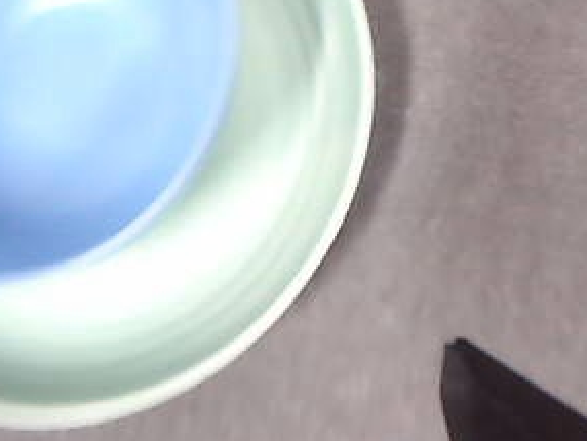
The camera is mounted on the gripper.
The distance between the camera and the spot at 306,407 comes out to 28.9 centimetres.
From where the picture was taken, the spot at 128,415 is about 29.6 centimetres away.
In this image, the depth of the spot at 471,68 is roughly 30.3 centimetres.
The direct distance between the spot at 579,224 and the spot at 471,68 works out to 5.9 centimetres.
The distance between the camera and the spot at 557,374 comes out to 28.3 centimetres.
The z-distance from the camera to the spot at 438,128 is 30.0 centimetres.
